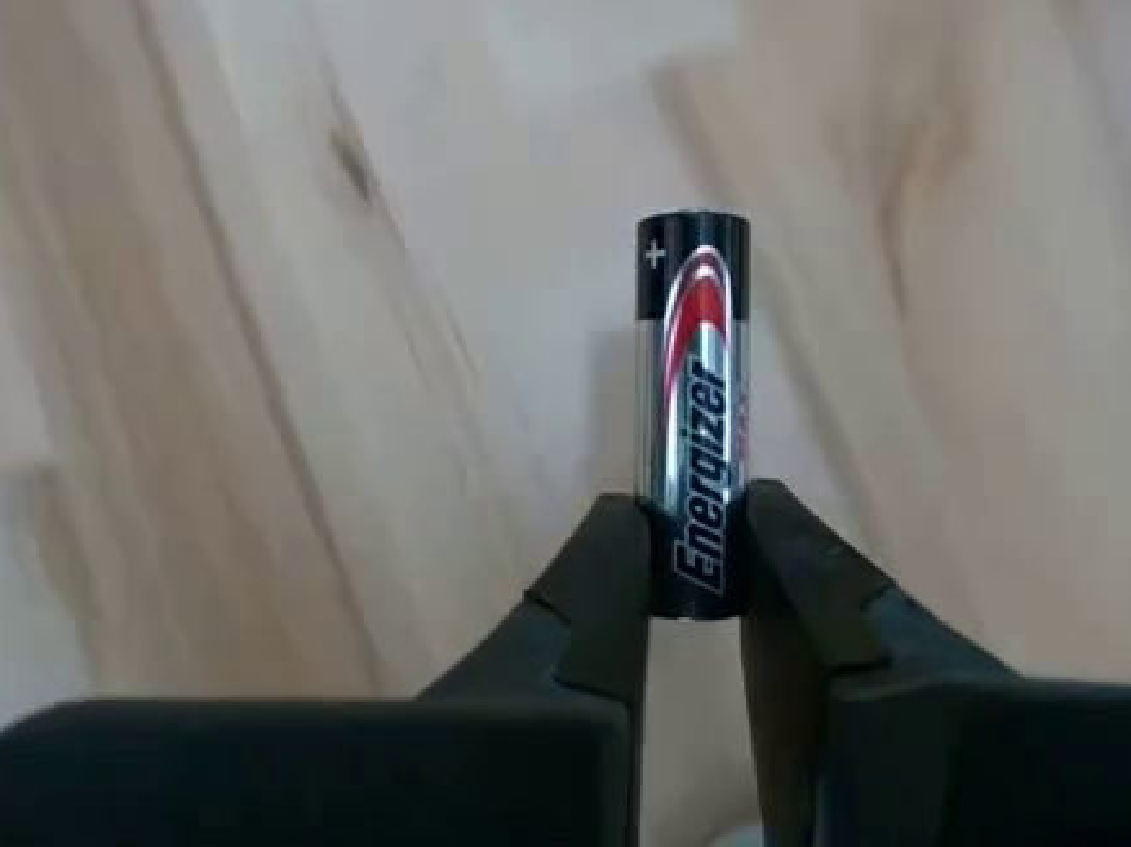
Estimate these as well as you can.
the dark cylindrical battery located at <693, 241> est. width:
1.3cm.
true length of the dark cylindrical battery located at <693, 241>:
4.8cm.
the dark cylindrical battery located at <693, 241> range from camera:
10.1cm.
